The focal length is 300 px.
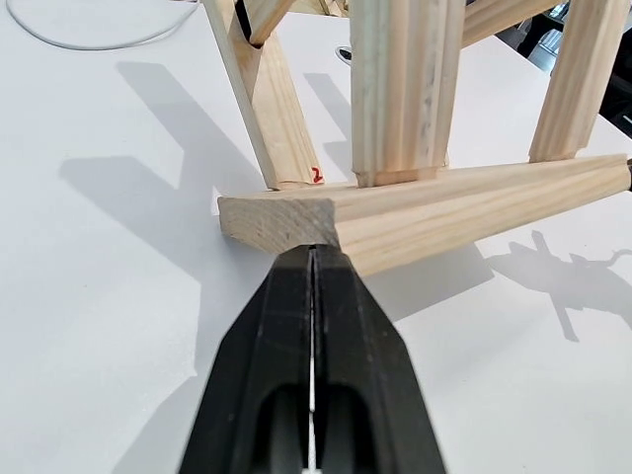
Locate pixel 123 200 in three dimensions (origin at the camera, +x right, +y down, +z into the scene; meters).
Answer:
(-0.121, -0.028, 0.192)

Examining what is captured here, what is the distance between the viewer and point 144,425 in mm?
136

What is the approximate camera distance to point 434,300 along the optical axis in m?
0.232

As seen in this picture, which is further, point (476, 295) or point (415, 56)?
point (476, 295)

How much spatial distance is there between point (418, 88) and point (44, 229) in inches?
7.92

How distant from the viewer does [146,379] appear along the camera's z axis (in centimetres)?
14.5

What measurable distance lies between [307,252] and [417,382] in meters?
0.045

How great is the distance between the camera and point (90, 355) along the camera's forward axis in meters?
0.143

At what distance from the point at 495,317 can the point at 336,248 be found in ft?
0.710

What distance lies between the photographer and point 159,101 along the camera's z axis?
252 millimetres

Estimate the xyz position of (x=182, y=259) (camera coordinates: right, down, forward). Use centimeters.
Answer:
(-8.1, 0.9, 18.4)

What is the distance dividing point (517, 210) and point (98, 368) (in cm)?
20.9

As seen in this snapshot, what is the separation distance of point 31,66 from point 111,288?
20.7cm

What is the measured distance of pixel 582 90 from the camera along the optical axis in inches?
6.53

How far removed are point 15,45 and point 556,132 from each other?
1.315ft

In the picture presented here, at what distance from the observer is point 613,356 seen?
267 millimetres

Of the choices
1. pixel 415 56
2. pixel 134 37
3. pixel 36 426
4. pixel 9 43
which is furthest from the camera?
pixel 134 37

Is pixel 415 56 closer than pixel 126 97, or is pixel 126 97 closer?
pixel 415 56

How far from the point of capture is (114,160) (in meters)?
0.206

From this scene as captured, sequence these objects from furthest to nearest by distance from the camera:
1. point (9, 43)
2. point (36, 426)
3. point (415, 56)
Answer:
point (9, 43), point (36, 426), point (415, 56)

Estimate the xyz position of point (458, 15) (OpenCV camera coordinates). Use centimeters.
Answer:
(5.0, -7.9, 10.3)

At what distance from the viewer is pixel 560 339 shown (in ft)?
0.840

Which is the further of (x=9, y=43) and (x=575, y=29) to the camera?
(x=9, y=43)
